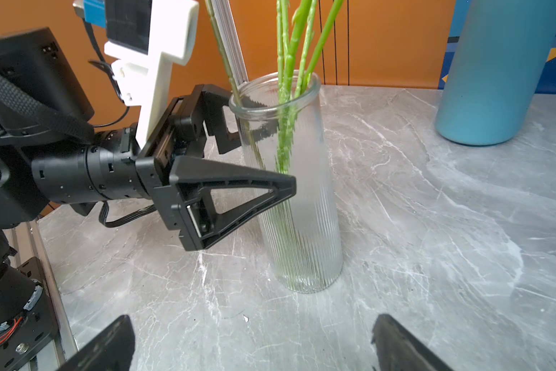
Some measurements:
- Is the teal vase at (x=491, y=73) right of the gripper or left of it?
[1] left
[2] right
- 2
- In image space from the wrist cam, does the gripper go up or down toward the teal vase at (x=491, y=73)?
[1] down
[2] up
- 2
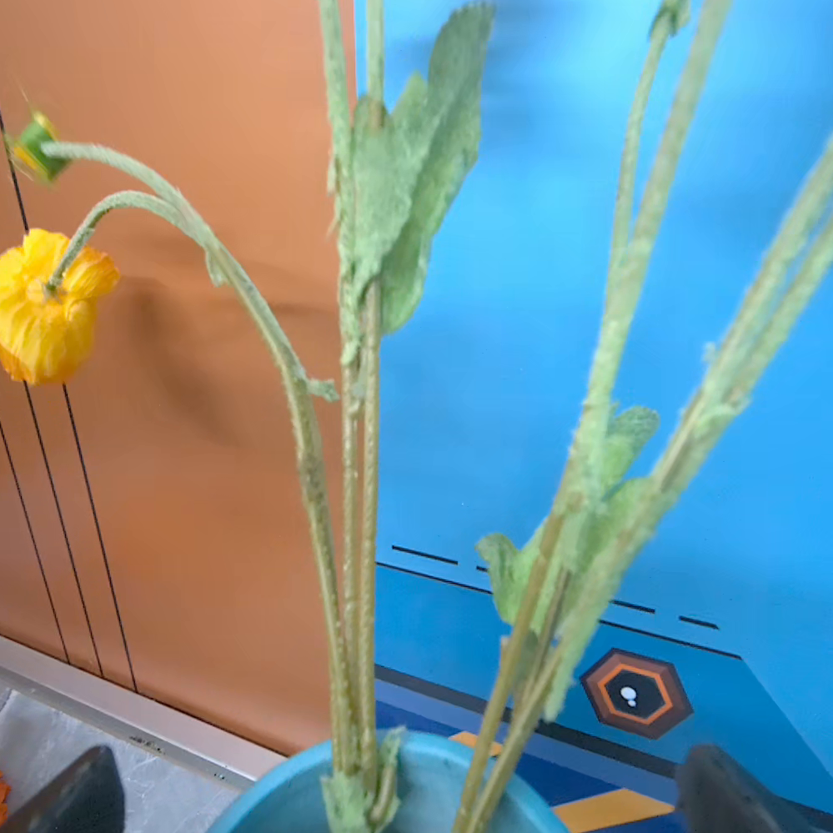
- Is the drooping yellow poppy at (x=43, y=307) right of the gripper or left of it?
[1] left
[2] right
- 1
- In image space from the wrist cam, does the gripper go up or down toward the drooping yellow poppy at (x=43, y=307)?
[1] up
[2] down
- 1
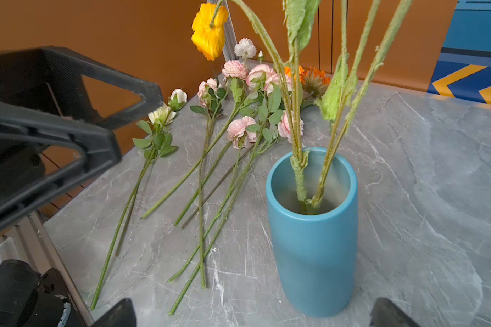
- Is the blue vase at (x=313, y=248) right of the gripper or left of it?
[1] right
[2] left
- 1
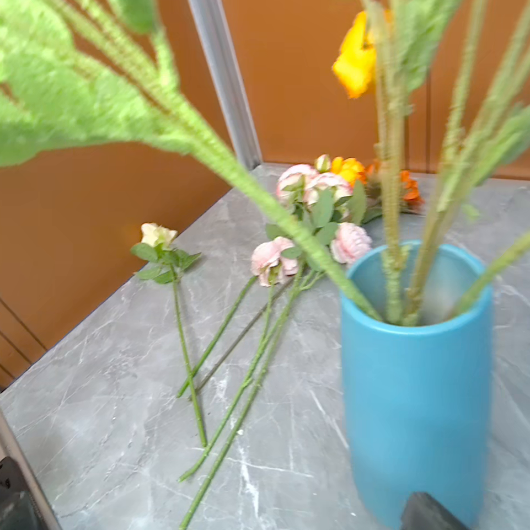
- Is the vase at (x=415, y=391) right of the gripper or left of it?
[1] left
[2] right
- 2
